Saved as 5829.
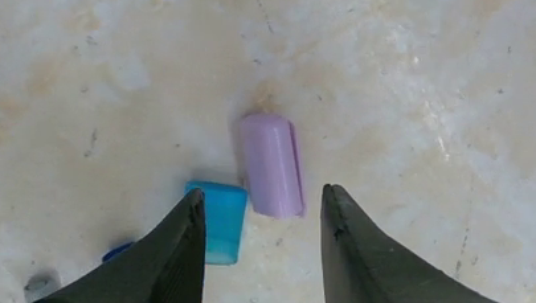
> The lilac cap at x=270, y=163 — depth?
That's 22.3 cm.
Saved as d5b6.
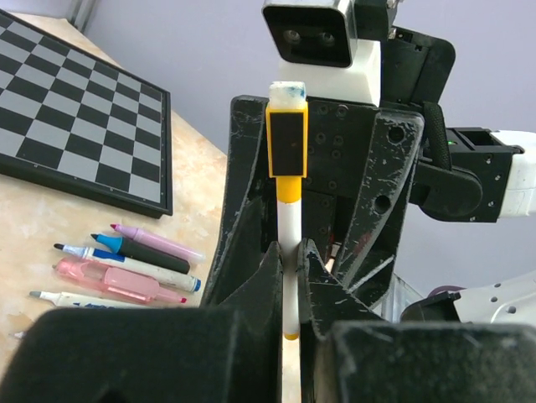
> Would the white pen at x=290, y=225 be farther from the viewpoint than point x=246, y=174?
no
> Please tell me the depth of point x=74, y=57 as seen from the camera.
About 55.8 cm.
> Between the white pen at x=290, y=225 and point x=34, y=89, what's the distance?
My estimate is 44.7 cm.
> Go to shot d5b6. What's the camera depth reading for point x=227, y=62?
The camera is 65.9 cm from point x=227, y=62.
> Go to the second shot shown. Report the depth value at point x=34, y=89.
44.7 cm.
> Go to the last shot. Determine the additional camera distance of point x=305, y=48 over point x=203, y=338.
It's 13.5 cm farther away.
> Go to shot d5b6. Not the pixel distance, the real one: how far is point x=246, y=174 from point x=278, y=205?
Around 6.4 cm.
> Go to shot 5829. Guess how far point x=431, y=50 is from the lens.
24.4 cm from the camera.
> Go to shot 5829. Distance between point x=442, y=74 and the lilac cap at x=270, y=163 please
I get 8.7 cm.
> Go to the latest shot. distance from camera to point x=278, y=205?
I'd estimate 13.2 cm.
